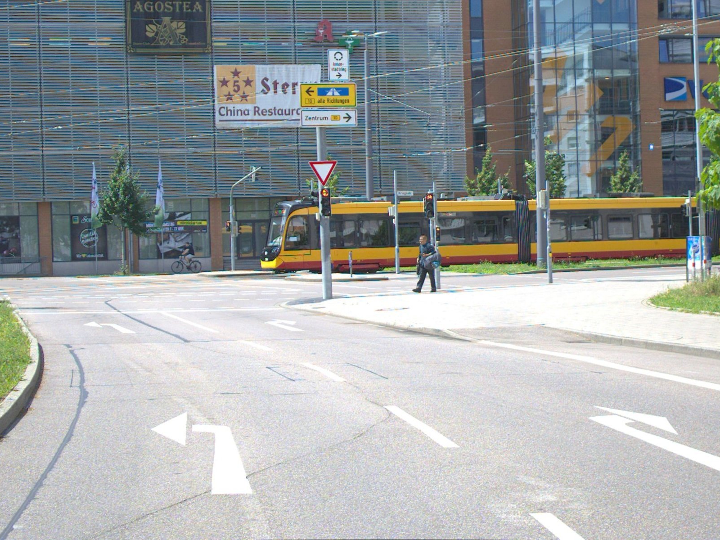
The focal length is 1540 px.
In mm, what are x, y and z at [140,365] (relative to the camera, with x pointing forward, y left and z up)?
(20737, 2946, -1269)

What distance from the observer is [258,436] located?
1267 centimetres

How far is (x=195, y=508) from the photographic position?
910 centimetres

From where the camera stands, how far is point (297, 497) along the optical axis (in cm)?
959

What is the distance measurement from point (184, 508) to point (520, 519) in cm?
199

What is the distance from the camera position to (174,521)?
8763mm

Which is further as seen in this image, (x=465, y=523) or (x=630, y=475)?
(x=630, y=475)

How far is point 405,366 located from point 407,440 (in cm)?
793

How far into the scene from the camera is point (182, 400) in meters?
15.9

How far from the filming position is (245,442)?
12323 millimetres

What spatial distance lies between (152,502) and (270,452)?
7.70 ft

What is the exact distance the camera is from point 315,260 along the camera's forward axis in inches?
2759

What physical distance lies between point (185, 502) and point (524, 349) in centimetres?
1483

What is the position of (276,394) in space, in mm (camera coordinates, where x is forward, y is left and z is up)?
(16442, 886, -1318)

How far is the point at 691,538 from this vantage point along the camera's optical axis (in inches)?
318

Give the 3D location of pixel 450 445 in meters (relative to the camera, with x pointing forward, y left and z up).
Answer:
(12.00, -0.70, -1.36)

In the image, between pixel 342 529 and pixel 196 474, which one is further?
pixel 196 474

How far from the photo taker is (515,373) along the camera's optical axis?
18.9m

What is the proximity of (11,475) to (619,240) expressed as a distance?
67.9 metres

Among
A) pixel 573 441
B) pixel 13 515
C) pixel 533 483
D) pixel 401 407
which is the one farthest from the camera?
pixel 401 407

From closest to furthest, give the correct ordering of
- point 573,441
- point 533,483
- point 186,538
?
point 186,538, point 533,483, point 573,441

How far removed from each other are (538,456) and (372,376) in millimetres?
7531
